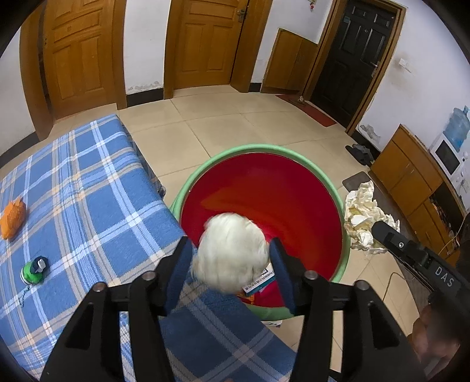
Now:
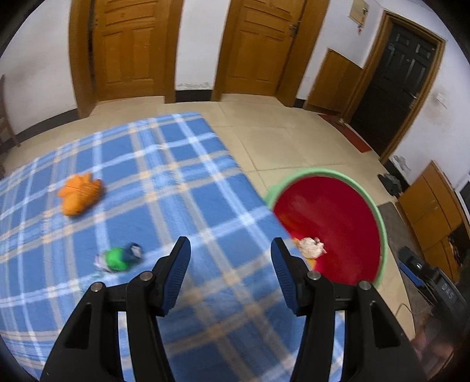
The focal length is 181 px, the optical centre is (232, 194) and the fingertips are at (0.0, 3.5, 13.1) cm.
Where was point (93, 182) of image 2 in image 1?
[18, 205]
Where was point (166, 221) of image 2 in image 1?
[66, 232]
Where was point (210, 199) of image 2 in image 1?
[104, 202]
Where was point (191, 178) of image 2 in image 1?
[90, 184]
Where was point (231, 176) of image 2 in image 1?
[126, 173]
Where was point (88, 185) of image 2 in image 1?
[14, 210]
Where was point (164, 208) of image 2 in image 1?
[65, 219]
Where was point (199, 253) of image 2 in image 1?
[89, 262]
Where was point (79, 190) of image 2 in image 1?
[8, 215]
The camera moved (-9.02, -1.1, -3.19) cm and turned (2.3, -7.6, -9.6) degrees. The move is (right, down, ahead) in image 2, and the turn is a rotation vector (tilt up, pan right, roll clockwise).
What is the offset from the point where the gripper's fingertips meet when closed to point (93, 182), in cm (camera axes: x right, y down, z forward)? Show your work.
Same point in image 1: (18, 205)
Lens distortion: too large to triangulate
Estimated depth ≈ 16.0 cm
Right of the camera ≈ -15.9 cm
Down from the camera ≈ -1.4 cm
Offset = (right, down, depth) - fingertips = (-15.9, -1.4, 16.0) - (0.0, 3.5, 13.1) = (-15.9, -4.9, 2.9) cm
Between the fingers? no
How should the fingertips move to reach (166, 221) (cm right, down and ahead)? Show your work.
Same point in image 1: (66, 232)
Lens distortion: too large to triangulate
Estimated depth ≈ 17.5 cm
Right of the camera ≈ -6.8 cm
Down from the camera ≈ 2.7 cm
Offset = (right, down, depth) - fingertips = (-6.8, 2.7, 17.5) - (0.0, 3.5, 13.1) = (-6.8, -0.8, 4.4) cm
Between the fingers? no
